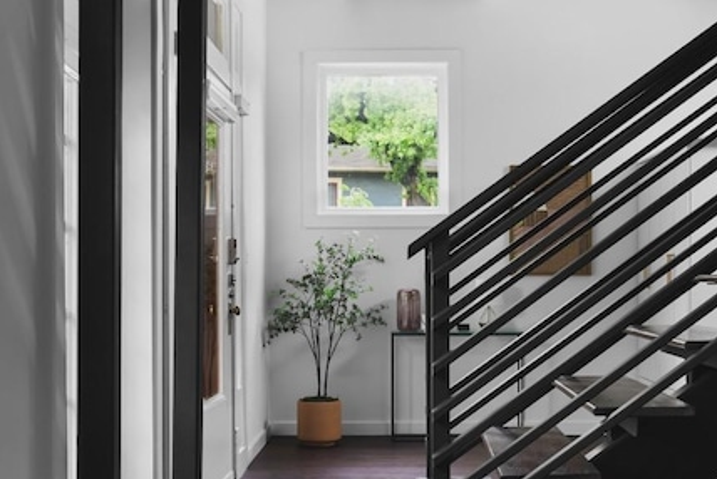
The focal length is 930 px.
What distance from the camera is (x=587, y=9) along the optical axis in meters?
6.27

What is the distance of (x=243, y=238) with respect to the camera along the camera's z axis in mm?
5442

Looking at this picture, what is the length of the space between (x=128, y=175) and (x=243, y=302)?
7.35 feet

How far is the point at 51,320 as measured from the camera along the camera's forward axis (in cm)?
229

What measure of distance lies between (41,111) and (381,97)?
4.34 meters

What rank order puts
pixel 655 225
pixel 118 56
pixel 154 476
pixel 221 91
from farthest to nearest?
pixel 655 225, pixel 221 91, pixel 154 476, pixel 118 56

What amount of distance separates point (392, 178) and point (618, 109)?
3878mm

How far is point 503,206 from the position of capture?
2.38 meters

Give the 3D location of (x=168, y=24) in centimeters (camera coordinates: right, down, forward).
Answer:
(-70, -80, 352)

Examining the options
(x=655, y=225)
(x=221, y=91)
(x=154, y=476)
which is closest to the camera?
(x=154, y=476)

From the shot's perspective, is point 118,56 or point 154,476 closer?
point 118,56

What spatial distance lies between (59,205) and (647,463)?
1652 millimetres

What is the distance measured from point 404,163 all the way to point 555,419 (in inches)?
168

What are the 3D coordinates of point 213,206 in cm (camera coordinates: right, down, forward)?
(-74, -17, 481)

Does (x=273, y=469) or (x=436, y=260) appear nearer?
(x=436, y=260)

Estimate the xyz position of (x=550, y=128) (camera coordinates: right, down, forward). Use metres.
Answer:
(1.30, -0.75, 6.27)

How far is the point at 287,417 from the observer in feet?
20.7

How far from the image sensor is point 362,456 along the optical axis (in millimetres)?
5540

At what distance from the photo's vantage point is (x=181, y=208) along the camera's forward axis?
10.1ft

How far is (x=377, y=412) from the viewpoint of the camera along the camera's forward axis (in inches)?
247

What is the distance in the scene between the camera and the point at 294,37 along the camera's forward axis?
6.37 meters

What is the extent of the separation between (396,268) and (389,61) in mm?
1407

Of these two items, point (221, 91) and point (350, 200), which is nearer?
point (221, 91)
